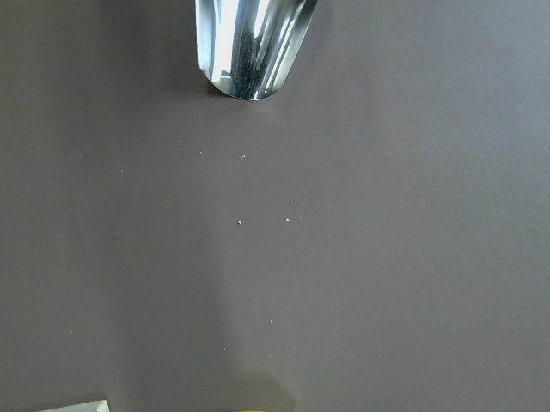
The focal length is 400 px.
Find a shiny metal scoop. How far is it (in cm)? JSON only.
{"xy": [249, 39], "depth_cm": 30.3}
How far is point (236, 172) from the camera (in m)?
0.329
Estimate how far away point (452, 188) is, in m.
0.330
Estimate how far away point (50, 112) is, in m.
0.326
